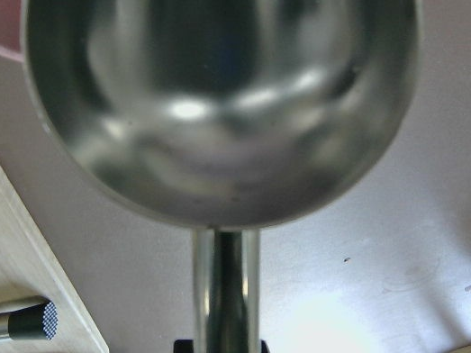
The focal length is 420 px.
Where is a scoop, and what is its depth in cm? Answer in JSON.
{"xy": [221, 65], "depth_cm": 13.1}
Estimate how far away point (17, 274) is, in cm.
35.3
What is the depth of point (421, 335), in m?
0.56
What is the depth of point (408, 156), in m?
0.32
